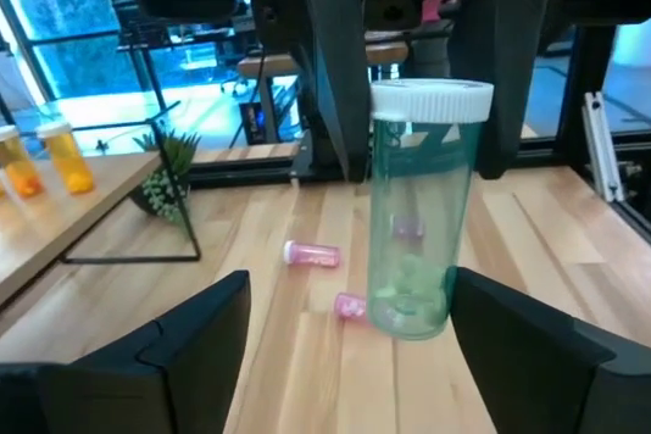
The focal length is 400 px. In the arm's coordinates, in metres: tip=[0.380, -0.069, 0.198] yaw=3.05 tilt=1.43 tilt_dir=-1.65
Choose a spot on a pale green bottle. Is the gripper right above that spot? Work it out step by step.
Pale green bottle: pixel (419, 209)
Where the gripper would land: (347, 287)
Error right in the image ≈ 0.017 m
Error up in the image ≈ -0.008 m, after correcting for the viewing angle (in raw pixels, the point is above the landing spot)
Image right, in the arm's axes = (cos(yaw), sin(yaw)) = (cos(3.05), sin(3.05)) = (-0.996, 0.091)
Image up, in the arm's axes = (-sin(yaw), cos(yaw)) = (-0.091, -0.996)
Move = error right × image right + error up × image up = 0.017 × (-0.996, 0.091) + (-0.008) × (-0.091, -0.996) = (-0.016, 0.010) m
Goal = tip + move = (0.380, -0.069) + (-0.016, 0.010) = (0.364, -0.059) m
Distance to move = √((-0.016)² + 0.010²) = 0.019 m
Lined up (within 0.02 m)? 0.019 < 0.02, so yes
